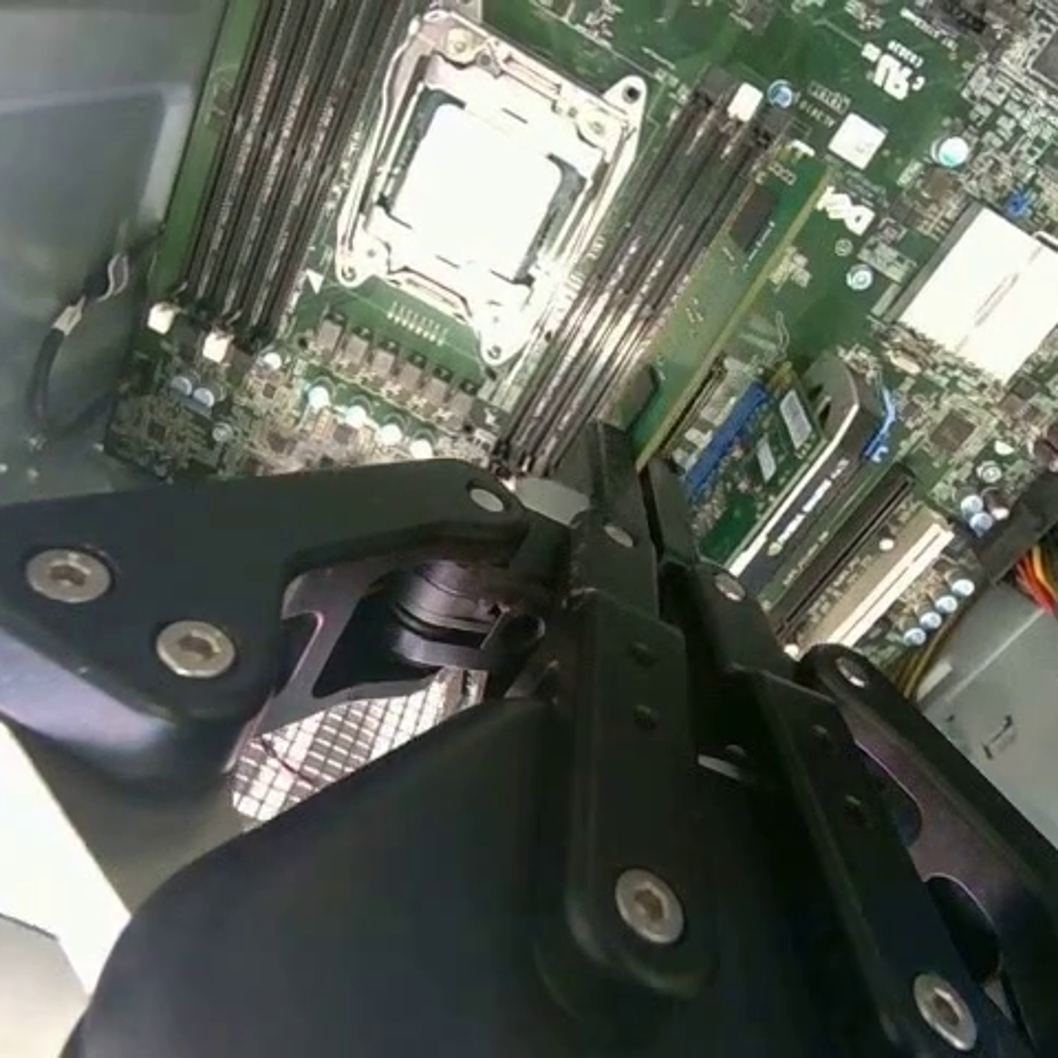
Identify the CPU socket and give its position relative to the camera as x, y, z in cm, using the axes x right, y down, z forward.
(-2.1, -10.9, 27.0)
